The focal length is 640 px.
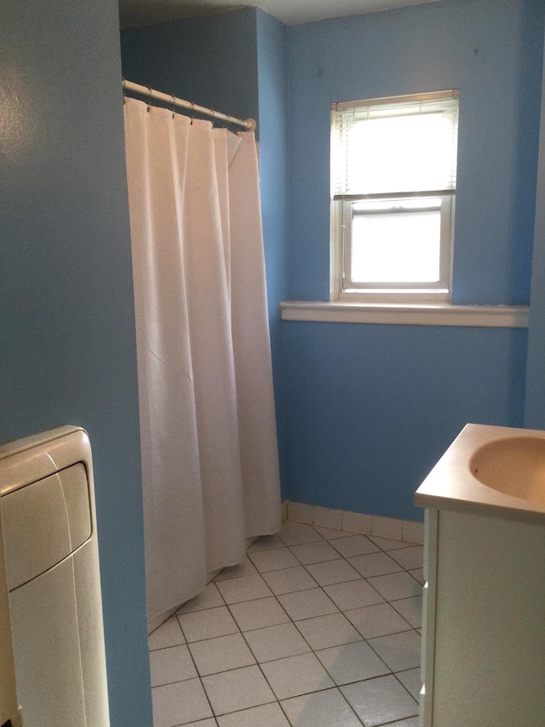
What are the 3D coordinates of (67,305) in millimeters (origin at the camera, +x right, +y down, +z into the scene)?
(-362, -103, 1128)

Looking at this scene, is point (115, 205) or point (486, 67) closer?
point (115, 205)

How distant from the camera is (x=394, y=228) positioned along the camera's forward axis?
9.41 ft

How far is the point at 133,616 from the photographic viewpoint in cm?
135

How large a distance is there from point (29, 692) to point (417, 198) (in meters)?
2.41

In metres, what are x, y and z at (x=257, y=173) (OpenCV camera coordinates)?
(-0.06, -0.77, 2.58)

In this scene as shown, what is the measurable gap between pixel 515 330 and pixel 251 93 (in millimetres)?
1443

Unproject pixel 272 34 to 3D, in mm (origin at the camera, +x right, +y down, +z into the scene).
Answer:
(2, -1398, 2716)

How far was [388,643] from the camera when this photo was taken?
2154 millimetres

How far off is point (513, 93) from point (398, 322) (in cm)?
99

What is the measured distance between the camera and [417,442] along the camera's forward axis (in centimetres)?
280

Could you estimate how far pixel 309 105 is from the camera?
112 inches

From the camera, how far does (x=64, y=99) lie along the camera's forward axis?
1098 millimetres

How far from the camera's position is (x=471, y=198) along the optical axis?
261 cm

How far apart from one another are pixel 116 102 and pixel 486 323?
1806mm

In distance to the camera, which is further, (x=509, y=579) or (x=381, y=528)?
(x=381, y=528)

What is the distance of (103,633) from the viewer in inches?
44.6

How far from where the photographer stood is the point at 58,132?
1088mm

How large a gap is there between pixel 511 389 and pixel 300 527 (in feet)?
3.87

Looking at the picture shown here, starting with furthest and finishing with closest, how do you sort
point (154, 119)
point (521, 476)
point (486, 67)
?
point (486, 67), point (154, 119), point (521, 476)

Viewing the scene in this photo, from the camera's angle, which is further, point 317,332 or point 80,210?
point 317,332

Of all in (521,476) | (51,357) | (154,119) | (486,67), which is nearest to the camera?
(51,357)

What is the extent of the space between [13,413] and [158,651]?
4.61 ft
